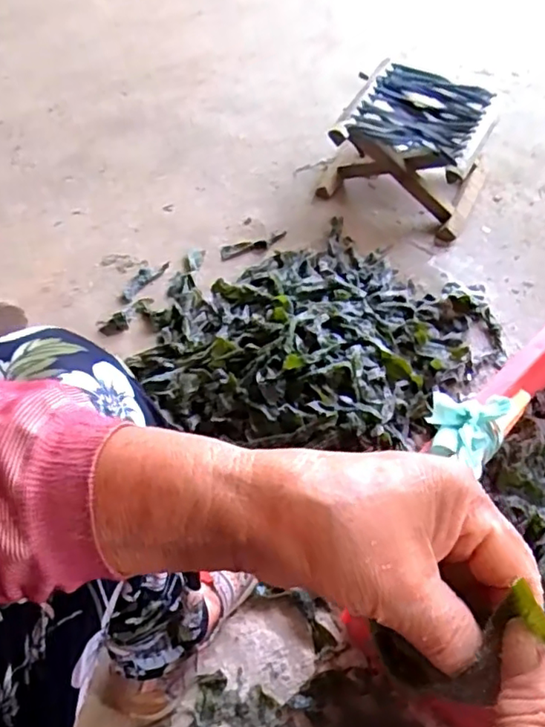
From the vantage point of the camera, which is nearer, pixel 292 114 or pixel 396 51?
pixel 292 114

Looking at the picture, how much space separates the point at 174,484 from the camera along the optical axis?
193 mm

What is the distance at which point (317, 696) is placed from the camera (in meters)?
0.57

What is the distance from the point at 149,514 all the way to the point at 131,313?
2.355 feet

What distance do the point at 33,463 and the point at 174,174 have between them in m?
0.98

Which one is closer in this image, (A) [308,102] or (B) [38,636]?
(B) [38,636]

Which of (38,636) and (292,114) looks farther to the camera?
(292,114)

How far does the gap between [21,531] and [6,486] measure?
0.053ft

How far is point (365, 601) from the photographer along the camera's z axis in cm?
17.8

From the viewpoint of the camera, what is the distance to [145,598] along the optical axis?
377mm

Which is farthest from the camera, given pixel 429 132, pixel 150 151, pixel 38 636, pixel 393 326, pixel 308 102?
pixel 308 102

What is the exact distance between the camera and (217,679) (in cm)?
58.3

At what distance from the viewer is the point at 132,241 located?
97.9cm

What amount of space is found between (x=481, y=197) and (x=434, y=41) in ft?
1.75

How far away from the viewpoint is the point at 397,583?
0.571 feet

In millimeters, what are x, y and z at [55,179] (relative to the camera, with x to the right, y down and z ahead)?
(-380, -319, 1075)

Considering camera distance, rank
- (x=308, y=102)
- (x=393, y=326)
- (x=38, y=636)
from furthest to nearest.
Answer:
(x=308, y=102) > (x=393, y=326) > (x=38, y=636)

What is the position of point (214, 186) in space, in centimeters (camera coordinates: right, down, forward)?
(-10.1, -31.1, 107.8)

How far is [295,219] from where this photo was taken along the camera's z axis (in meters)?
1.04

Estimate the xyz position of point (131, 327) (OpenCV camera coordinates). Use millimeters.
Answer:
(-204, -49, 867)

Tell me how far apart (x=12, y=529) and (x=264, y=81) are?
1.27 meters

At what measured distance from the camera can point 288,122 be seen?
1.21 metres

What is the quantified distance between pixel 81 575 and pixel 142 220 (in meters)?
0.88
